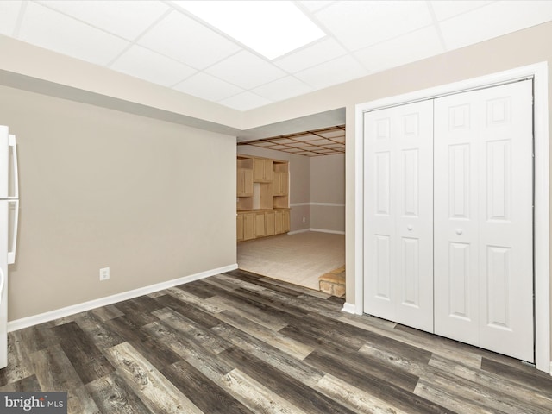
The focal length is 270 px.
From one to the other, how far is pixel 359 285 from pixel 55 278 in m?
3.21

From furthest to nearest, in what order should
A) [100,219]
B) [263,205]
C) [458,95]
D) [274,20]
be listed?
1. [263,205]
2. [100,219]
3. [458,95]
4. [274,20]

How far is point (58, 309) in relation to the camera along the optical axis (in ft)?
9.44

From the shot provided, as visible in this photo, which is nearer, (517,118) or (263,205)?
(517,118)

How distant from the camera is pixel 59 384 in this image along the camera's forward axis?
186 centimetres

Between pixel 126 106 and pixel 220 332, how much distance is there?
8.73 ft

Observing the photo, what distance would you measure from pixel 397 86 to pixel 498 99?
845 mm

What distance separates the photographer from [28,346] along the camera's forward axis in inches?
91.1

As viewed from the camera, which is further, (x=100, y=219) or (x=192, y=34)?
(x=100, y=219)

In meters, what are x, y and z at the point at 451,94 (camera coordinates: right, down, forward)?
(1.55, -0.99, 2.43)

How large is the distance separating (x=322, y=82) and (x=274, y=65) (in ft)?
2.20

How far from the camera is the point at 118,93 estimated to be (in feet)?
9.44

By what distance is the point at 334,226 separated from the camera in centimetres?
900

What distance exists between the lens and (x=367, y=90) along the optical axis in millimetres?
2896

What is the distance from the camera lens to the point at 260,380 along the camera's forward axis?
1903mm

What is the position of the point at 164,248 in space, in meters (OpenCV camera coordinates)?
(-1.53, 0.57, 3.77)

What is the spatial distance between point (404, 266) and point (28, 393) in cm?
306

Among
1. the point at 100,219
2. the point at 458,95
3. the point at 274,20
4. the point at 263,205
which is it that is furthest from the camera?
the point at 263,205

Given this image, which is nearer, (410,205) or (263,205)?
(410,205)

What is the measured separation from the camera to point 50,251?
2.82 m

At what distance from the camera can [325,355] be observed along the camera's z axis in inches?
86.9

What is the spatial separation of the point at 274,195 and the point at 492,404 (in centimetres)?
689

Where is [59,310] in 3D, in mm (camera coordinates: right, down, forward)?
(-2266, 1081, 2883)
